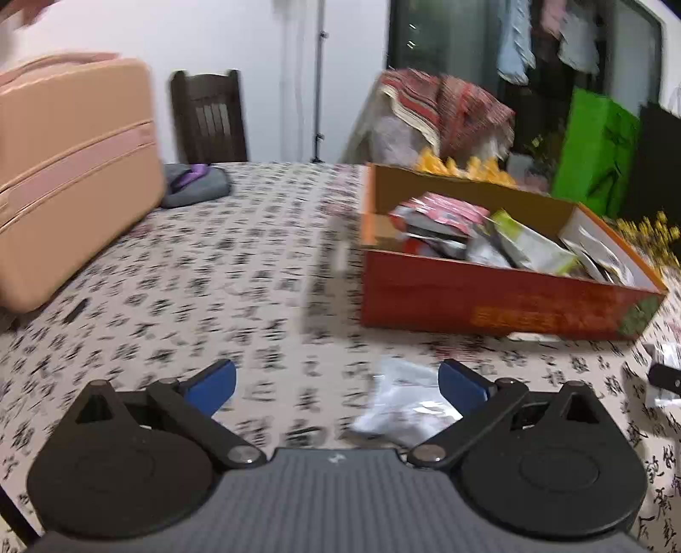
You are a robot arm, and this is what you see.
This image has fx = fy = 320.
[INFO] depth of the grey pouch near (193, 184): 0.466 m.
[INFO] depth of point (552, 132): 2.726 m.
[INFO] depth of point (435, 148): 0.965 m.
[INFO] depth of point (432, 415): 0.170 m.
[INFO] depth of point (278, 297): 0.273 m.
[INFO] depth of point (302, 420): 0.180 m.
